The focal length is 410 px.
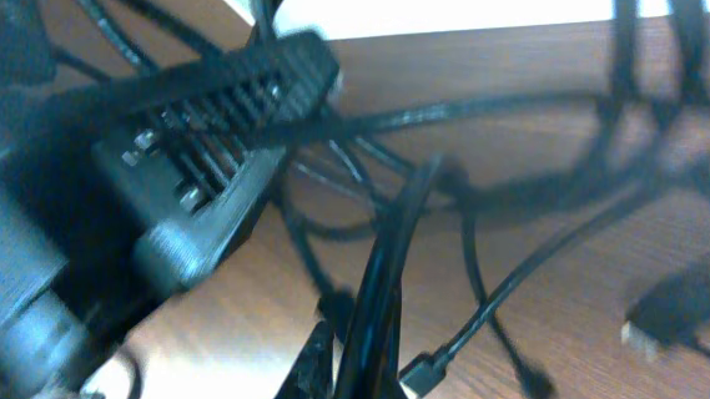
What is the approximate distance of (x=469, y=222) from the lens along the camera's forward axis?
1.451 feet

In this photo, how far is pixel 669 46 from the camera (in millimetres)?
396

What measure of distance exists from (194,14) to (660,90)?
0.841m

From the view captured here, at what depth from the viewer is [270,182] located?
0.124 metres

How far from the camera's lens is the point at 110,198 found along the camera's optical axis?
110mm

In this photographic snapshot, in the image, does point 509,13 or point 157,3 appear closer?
point 509,13

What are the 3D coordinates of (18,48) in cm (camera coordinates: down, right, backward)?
(-5.1, -11.4, -13.3)

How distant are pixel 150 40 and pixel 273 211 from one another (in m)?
0.456

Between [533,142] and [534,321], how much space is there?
190 millimetres

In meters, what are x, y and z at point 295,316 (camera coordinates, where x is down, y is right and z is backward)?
(0.156, -0.080, -0.537)

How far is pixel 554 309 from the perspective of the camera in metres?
0.353

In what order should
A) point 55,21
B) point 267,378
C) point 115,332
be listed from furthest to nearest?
point 55,21
point 267,378
point 115,332

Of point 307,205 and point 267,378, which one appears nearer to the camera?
point 267,378

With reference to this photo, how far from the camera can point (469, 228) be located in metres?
0.439

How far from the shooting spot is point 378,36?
726 mm

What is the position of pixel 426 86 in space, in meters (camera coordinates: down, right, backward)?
(-0.163, 0.102, -0.587)

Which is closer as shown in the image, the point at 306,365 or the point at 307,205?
the point at 306,365

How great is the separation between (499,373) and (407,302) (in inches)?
4.70

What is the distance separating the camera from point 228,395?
545 millimetres

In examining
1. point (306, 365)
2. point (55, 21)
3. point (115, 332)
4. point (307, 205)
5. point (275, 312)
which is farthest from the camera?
point (55, 21)

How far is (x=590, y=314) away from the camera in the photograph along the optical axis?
0.334 m

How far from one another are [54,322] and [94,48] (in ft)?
2.760

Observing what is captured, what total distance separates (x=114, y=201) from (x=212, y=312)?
1.966 feet
